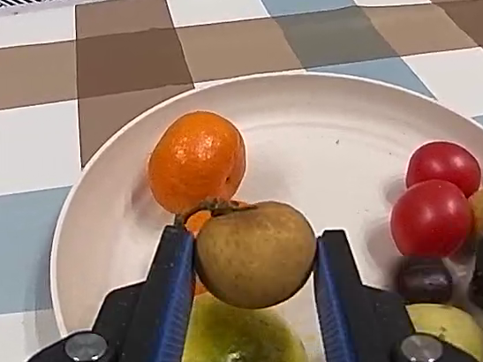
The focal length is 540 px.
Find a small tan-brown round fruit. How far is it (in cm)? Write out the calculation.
Location: (256, 252)
Edge pixels: (242, 207), (270, 306)
Apparent size = √((270 − 242)² + (306 − 207)²) = 103 px
Real size ≈ 2.3 cm
Distance = focal length × real size / apparent size = 540 × 2.3 / 103 = 12.1 cm
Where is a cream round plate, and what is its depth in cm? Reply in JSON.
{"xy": [329, 141], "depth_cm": 25.8}
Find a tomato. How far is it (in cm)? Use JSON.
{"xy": [433, 221], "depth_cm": 18.9}
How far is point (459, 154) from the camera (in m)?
0.21
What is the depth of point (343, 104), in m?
0.26
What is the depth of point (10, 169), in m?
0.24
